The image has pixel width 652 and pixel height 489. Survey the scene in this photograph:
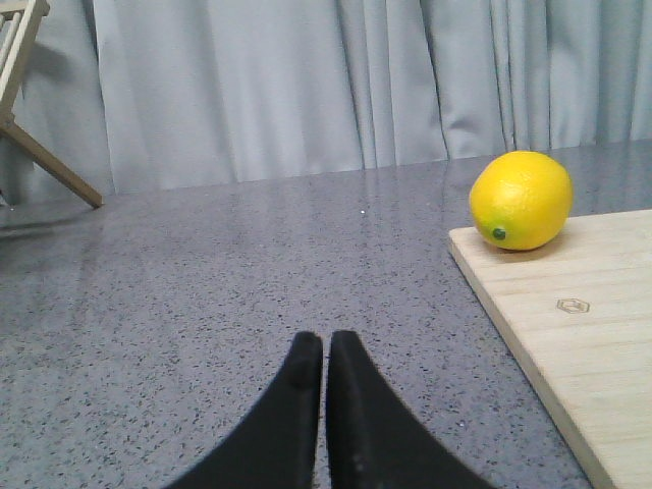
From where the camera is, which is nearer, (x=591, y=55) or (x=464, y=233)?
(x=464, y=233)

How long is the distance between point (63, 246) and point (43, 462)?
35.9cm

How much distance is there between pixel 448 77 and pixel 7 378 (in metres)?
0.61

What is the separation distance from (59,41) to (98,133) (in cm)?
12.8

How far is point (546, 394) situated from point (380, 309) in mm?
132

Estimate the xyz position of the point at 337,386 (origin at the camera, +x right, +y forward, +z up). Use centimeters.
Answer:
(0.2, 9.1, -2.9)

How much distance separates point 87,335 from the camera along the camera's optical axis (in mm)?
362

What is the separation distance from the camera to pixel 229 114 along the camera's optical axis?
73.7 centimetres

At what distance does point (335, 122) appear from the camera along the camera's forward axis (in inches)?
28.40

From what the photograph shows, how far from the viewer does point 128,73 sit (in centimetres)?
68.4

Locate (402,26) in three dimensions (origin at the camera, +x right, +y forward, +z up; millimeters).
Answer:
(100, 665, 259)

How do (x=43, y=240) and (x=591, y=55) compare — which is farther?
(x=591, y=55)

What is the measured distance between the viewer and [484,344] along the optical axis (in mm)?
296

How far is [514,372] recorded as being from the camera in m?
0.27

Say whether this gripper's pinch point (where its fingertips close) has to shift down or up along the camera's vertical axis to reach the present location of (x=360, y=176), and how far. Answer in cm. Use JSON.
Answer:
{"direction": "up", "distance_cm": 9.9}

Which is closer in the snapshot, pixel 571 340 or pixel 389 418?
pixel 389 418

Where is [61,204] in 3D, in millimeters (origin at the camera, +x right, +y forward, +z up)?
(-387, 740, 29)

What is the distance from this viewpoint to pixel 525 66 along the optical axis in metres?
0.68

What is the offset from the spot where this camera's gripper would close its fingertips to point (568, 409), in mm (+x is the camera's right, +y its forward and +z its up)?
(103, 98, -45)

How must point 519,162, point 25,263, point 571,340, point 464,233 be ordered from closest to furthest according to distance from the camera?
point 571,340 → point 519,162 → point 464,233 → point 25,263

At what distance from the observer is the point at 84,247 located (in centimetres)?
54.7

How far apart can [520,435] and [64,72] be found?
71.0 centimetres

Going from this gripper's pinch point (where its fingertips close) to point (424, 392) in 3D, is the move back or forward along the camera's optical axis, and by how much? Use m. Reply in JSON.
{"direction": "forward", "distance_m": 0.146}

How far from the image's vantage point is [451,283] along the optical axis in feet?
1.22

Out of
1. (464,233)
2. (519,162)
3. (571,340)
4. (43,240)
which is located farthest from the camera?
(43,240)

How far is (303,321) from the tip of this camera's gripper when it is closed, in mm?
232

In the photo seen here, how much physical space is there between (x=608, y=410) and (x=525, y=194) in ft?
0.53
